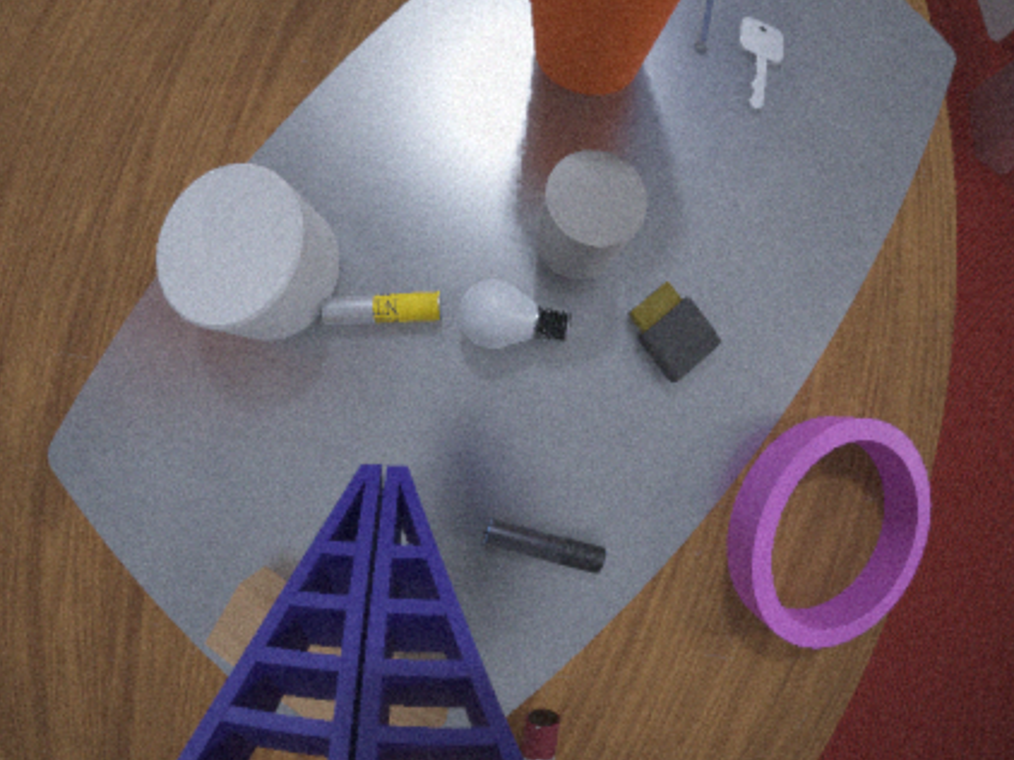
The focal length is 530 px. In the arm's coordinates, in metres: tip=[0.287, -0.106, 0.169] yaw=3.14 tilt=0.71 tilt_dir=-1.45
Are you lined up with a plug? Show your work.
Plug: pixel (673, 333)
Going straight down, the gripper lands at: (437, 446)
Error right in the picture ≈ 0.086 m
Error up in the picture ≈ 0.041 m
Picture right, in the arm's axes = (cos(yaw), sin(yaw)) = (cos(3.14), sin(3.14)) = (-1.000, 0.002)
Picture up, in the arm's axes = (-sin(yaw), cos(yaw)) = (-0.002, -1.000)
Move = error right × picture right + error up × picture up = 0.086 × (-1.000, 0.002) + 0.041 × (-0.002, -1.000) = (-0.086, -0.041) m
New position = tip + move = (0.287, -0.106) + (-0.086, -0.041) = (0.201, -0.147) m
Length of the move = √((-0.086)² + (-0.041)²) = 0.095 m
Lined up (within 0.02 m)? 0.095 ≥ 0.02, so no
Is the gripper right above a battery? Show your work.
Battery: pixel (544, 547)
Going straight down, the gripper lands at: (437, 446)
Error right in the picture ≈ 0.040 m
Error up in the picture ≈ -0.035 m
Picture right, in the arm's axes = (cos(yaw), sin(yaw)) = (cos(3.14), sin(3.14)) = (-1.000, 0.002)
Picture up, in the arm's axes = (-sin(yaw), cos(yaw)) = (-0.002, -1.000)
Move = error right × picture right + error up × picture up = 0.040 × (-1.000, 0.002) + (-0.035) × (-0.002, -1.000) = (-0.040, 0.035) m
New position = tip + move = (0.287, -0.106) + (-0.040, 0.035) = (0.247, -0.071) m
Length of the move = √((-0.040)² + 0.035²) = 0.053 m
Lined up (within 0.02 m)? 0.053 ≥ 0.02, so no
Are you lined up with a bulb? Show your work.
Bulb: pixel (508, 316)
Going straight down, the gripper lands at: (437, 446)
Error right in the picture ≈ 0.025 m
Error up in the picture ≈ 0.045 m
Picture right, in the arm's axes = (cos(yaw), sin(yaw)) = (cos(3.14), sin(3.14)) = (-1.000, 0.002)
Picture up, in the arm's axes = (-sin(yaw), cos(yaw)) = (-0.002, -1.000)
Move = error right × picture right + error up × picture up = 0.025 × (-1.000, 0.002) + 0.045 × (-0.002, -1.000) = (-0.025, -0.045) m
New position = tip + move = (0.287, -0.106) + (-0.025, -0.045) = (0.262, -0.151) m
Length of the move = √((-0.025)² + (-0.045)²) = 0.051 m
Lined up (within 0.02 m)? 0.051 ≥ 0.02, so no
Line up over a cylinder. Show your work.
Cylinder: pixel (246, 256)
Going straight down, the gripper lands at: (437, 446)
Error right in the picture ≈ -0.059 m
Error up in the picture ≈ 0.063 m
Picture right, in the arm's axes = (cos(yaw), sin(yaw)) = (cos(3.14), sin(3.14)) = (-1.000, 0.002)
Picture up, in the arm's axes = (-sin(yaw), cos(yaw)) = (-0.002, -1.000)
Move = error right × picture right + error up × picture up = -0.059 × (-1.000, 0.002) + 0.063 × (-0.002, -1.000) = (0.059, -0.063) m
New position = tip + move = (0.287, -0.106) + (0.059, -0.063) = (0.346, -0.169) m
Length of the move = √(0.059² + (-0.063)²) = 0.086 m
Lined up before the move (within 0.02 m)? 0.086 ≥ 0.02, so no
